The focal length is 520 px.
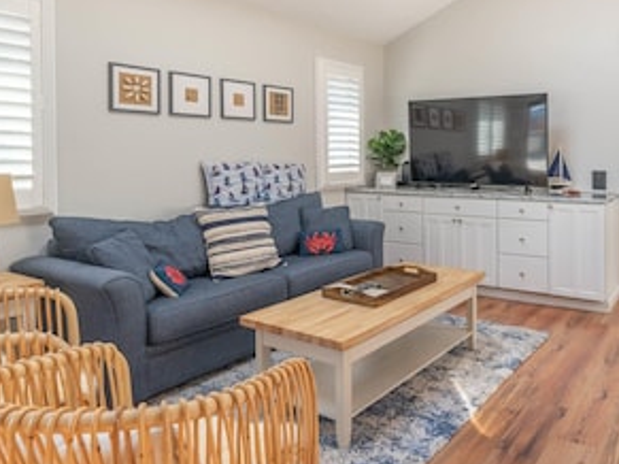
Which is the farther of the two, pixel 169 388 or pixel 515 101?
pixel 515 101

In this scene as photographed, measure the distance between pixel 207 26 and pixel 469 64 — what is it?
89.0 inches

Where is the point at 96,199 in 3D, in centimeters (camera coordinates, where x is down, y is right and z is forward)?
(-23, -117, 352)

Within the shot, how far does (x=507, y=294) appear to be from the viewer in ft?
13.2

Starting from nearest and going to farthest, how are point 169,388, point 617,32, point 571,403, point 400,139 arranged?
point 571,403 < point 169,388 < point 617,32 < point 400,139

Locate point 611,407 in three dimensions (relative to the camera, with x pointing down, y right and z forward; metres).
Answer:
(0.84, 1.43, 2.27)

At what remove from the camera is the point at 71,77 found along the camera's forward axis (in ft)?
10.9

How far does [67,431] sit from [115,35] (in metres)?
2.97

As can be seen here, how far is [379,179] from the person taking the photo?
485 centimetres

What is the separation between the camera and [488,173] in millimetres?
4222

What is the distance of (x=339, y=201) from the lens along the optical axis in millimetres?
4941

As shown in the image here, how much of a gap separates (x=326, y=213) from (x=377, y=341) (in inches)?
72.4

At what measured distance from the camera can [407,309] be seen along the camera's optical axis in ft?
8.09

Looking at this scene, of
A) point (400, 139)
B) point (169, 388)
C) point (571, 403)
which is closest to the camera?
point (571, 403)

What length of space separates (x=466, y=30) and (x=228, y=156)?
2.42m

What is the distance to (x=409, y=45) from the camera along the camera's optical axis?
4.94 metres

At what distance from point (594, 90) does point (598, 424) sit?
2.79 metres

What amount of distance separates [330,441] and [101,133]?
2.29 m

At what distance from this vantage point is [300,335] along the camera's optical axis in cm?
231

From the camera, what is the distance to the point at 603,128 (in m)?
3.73

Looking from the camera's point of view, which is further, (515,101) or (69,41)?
(515,101)

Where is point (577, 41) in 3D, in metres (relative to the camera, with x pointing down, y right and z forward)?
(-1.60, 2.25, 3.80)

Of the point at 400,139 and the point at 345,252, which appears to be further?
the point at 400,139
